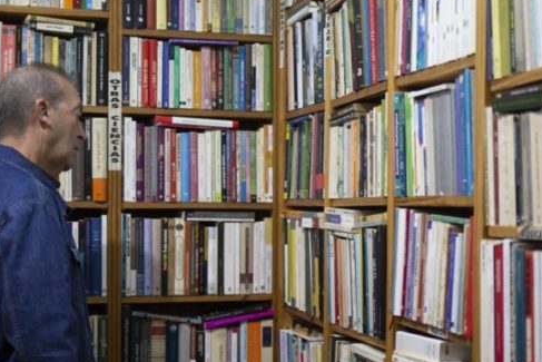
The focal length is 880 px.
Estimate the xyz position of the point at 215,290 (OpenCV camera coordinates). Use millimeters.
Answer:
(-205, 403, 3265)

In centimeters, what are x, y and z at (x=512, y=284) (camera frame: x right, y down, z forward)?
(45, 19, 163)

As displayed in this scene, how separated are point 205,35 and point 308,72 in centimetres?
51

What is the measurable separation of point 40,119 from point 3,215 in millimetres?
330

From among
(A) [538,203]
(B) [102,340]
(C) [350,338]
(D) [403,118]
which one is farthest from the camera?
(B) [102,340]

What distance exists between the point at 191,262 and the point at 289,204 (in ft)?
1.37

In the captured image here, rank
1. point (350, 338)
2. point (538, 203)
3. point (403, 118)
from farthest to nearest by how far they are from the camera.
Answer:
point (350, 338) → point (403, 118) → point (538, 203)

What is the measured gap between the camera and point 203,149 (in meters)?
3.28

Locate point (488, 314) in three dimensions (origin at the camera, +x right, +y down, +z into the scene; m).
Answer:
(0.43, 0.26, 1.72)

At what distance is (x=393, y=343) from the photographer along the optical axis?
2.22 m

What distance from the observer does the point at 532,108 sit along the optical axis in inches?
63.6

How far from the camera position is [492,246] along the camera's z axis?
1.70 m

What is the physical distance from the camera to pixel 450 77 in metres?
2.03

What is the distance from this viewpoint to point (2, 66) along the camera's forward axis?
3.12m

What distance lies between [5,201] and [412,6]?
107cm

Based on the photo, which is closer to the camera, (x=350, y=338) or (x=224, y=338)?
(x=350, y=338)

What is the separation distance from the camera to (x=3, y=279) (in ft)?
6.70

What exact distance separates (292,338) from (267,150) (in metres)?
0.72

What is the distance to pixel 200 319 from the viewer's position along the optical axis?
3.26 m

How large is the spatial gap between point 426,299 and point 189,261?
4.55ft

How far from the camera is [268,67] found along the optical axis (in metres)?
3.36

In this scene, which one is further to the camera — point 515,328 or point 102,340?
point 102,340

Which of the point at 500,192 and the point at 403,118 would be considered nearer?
the point at 500,192
